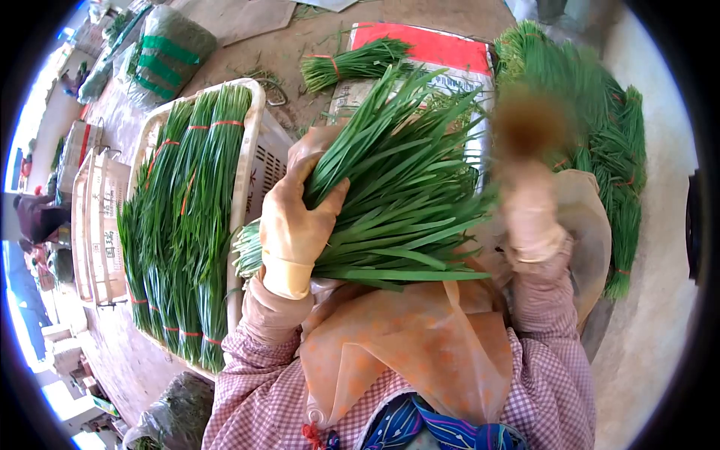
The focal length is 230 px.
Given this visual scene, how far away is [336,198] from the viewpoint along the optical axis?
23.4cm

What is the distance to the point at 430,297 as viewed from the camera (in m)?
0.269

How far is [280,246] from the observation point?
0.215 meters

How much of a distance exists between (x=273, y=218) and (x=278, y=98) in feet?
2.471

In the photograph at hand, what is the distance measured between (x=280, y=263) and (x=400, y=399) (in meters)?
0.170

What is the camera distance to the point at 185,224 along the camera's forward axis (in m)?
0.367

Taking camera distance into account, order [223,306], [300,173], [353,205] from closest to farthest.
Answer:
[300,173] < [353,205] < [223,306]

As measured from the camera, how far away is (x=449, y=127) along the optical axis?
635mm

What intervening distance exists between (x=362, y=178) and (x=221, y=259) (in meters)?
0.290

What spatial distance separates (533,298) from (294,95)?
90.4 centimetres

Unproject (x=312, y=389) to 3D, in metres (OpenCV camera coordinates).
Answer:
(-0.036, 0.142, 0.163)

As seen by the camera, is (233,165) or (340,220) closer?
(340,220)

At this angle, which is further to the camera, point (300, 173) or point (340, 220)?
point (340, 220)

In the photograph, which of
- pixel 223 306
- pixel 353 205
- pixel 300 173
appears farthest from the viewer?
pixel 223 306

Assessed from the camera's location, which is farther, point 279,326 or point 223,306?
point 223,306

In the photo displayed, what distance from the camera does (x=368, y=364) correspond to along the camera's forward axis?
0.583 ft

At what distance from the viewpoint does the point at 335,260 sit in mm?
262

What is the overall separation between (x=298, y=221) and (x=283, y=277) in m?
0.057

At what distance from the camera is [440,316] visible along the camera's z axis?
25.6 cm

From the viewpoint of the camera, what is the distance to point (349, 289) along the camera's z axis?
32.9 cm

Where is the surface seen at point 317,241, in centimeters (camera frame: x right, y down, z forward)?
(-3.5, 1.4, 22.2)

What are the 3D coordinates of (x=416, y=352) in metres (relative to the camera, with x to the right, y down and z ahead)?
(0.059, 0.116, 0.186)

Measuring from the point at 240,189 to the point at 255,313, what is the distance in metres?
0.234
